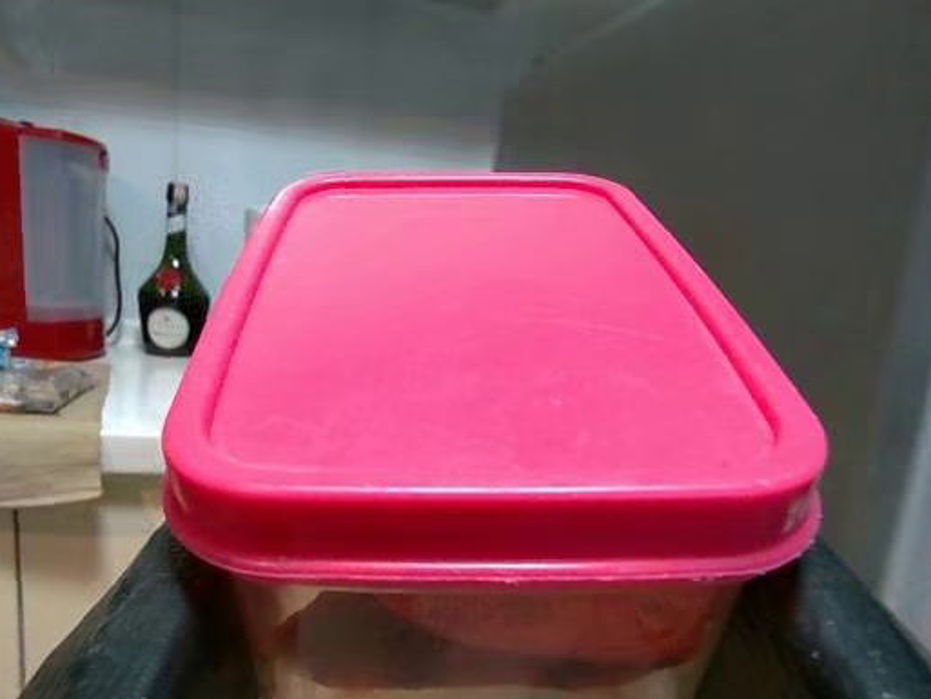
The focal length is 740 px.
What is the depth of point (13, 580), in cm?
63.4
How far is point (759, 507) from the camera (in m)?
0.06
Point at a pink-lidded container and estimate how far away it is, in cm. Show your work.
Pixel: (489, 458)
Endpoints: (166, 509), (819, 509)
Size in pixels = 819 - 166 = 653 px
Actual size ≈ 5.9 cm
Depth = focal length · actual size / size in pixels = 740 · 5.9 / 653 = 6.7 cm
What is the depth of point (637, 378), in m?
0.07
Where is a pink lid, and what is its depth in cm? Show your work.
Pixel: (458, 380)
Endpoints: (183, 381), (784, 376)
Size in pixels = √((784 - 183)² + (381 - 376)²) = 601 px
Actual size ≈ 6.0 cm
Depth = focal length · actual size / size in pixels = 740 · 6.0 / 601 = 7.4 cm
